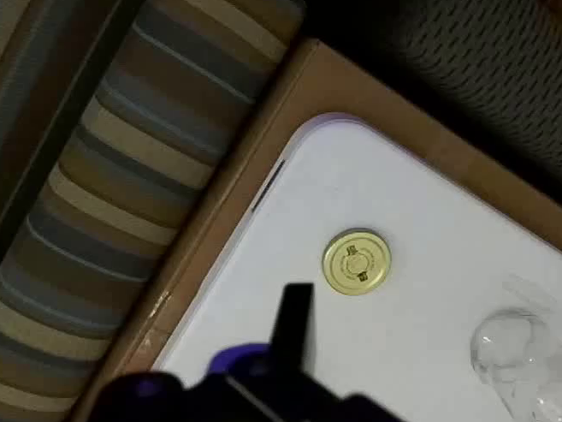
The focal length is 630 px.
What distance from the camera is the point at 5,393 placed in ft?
2.121

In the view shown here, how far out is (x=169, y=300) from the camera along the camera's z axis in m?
0.614

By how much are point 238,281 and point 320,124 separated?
16.2 centimetres

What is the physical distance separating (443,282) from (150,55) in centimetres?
34.6

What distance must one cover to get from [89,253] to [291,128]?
8.56 inches

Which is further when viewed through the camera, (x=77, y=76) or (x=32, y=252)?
(x=77, y=76)

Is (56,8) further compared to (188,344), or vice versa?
(56,8)

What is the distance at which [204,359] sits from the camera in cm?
60.8

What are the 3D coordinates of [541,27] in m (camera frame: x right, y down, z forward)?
(0.261, -0.185, 0.607)

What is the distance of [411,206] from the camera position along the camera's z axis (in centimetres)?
58.6

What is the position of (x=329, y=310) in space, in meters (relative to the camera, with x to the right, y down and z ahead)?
(0.048, 0.097, 0.609)

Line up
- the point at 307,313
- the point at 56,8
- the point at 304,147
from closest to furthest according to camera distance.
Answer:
the point at 307,313 < the point at 304,147 < the point at 56,8

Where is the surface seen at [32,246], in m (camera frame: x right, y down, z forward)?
(-0.223, 0.033, 0.614)

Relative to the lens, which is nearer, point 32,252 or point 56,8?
point 32,252

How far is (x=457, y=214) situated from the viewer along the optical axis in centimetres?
59.7

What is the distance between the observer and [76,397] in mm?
683

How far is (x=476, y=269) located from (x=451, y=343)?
8.7cm

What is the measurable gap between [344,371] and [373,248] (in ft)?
0.455

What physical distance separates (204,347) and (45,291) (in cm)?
15.4

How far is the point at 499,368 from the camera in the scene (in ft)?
2.062

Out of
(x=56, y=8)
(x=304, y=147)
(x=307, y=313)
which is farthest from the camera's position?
(x=56, y=8)

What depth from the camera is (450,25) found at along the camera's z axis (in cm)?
59.3

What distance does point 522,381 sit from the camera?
0.567m
